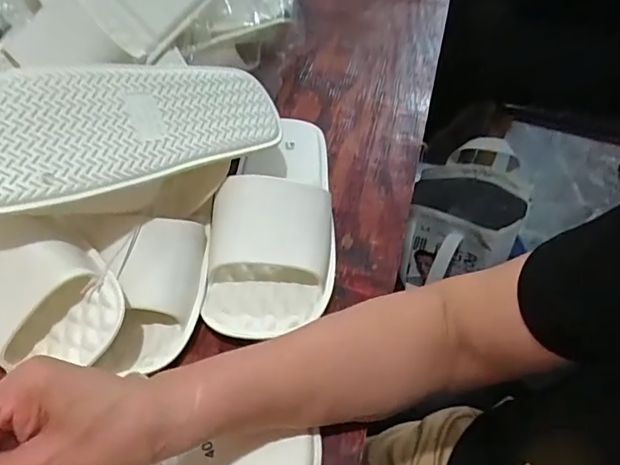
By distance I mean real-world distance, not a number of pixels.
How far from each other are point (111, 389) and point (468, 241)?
0.76 meters

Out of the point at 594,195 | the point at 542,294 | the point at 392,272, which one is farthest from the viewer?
the point at 594,195

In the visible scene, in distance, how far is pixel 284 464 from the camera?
1.075 ft

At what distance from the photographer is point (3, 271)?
0.33 meters

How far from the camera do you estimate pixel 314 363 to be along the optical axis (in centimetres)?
31.5

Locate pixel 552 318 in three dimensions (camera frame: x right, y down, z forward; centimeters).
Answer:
(14.2, 5.0, 31.6)

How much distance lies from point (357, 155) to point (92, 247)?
27.8cm

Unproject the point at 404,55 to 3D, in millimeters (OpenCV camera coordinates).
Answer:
(123, -233, 689)

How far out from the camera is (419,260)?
1.01 metres

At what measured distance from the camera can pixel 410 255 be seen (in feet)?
3.31

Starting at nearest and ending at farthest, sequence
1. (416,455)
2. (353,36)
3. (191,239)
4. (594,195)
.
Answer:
(191,239) → (416,455) → (353,36) → (594,195)

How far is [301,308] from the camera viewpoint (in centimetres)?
40.0

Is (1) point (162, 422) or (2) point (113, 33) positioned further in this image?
(2) point (113, 33)

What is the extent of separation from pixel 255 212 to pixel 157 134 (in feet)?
0.33

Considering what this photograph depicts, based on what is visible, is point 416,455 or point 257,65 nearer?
point 416,455

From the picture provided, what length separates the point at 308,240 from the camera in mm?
430

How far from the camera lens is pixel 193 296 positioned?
38.2cm

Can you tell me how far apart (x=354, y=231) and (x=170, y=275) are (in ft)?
0.55

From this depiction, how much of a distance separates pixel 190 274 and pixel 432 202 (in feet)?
2.19

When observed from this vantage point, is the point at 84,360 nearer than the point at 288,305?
Yes

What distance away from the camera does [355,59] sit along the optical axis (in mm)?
674

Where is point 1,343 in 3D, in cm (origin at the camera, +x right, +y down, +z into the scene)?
(-20.5, 7.4, 33.0)

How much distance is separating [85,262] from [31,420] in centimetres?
13.1
